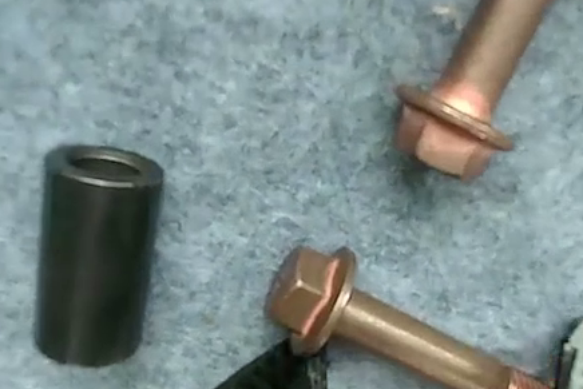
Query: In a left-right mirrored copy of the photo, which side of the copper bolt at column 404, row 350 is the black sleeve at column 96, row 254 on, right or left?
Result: right
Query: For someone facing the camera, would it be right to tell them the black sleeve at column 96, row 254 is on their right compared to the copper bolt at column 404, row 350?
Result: yes
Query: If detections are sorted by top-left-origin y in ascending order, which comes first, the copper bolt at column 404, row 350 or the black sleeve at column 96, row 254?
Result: the black sleeve
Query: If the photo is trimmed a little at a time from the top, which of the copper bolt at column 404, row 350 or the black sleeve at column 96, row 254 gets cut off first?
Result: the black sleeve
